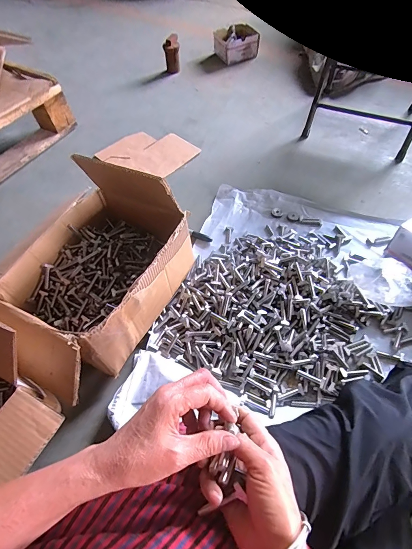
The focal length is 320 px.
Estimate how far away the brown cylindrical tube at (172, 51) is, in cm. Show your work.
Endpoints: (170, 34), (176, 73)
True size ≈ 16.5 cm
Size in the image = √((176 − 170)² + (73 − 34)²) = 39 px
Depth = focal length × true size ÷ size in the image = 320 × 16.5 ÷ 39 = 135.4 cm
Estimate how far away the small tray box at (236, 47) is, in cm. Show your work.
Endpoints: (213, 43), (259, 43)
True size ≈ 20.3 cm
Size in the image = 259 − 213 = 46 px
Depth = focal length × true size ÷ size in the image = 320 × 20.3 ÷ 46 = 141.2 cm
